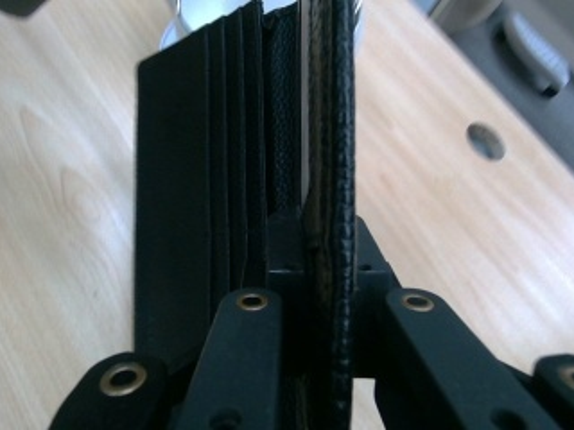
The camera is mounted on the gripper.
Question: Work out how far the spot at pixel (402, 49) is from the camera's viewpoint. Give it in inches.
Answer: Approx. 17.8 inches

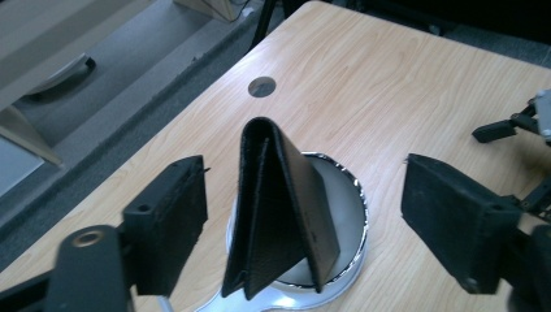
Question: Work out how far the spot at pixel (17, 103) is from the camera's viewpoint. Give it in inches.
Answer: Approx. 61.2 inches

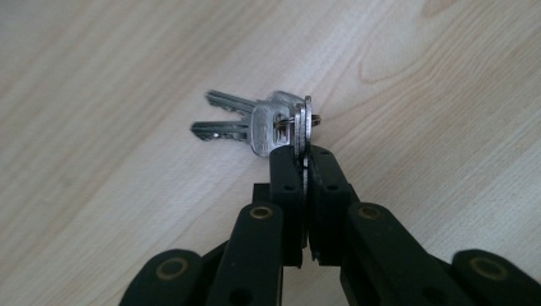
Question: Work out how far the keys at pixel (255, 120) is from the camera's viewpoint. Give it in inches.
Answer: Approx. 4.2 inches

